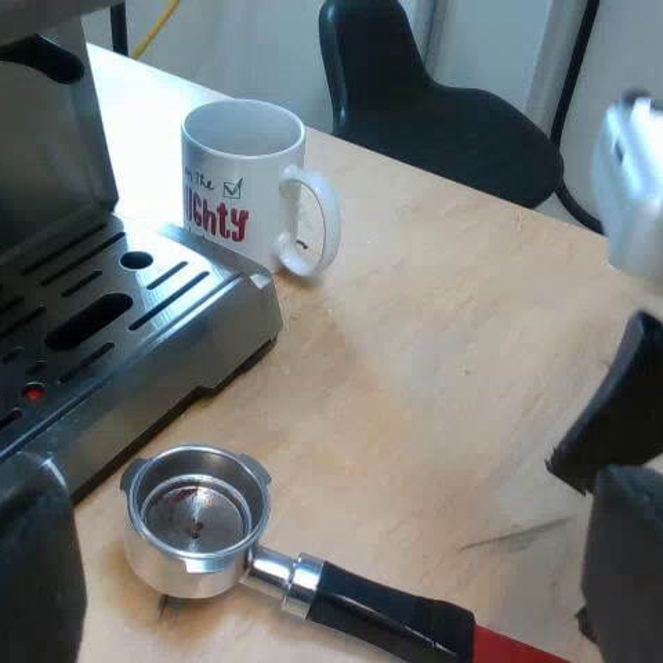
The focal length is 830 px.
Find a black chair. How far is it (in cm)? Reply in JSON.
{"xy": [439, 97], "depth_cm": 123.8}
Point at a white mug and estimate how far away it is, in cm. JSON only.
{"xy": [243, 187], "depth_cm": 52.6}
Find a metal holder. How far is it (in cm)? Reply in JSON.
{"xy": [196, 518], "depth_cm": 36.7}
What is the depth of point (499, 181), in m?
1.087
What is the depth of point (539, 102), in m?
1.373
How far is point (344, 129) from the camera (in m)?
1.121
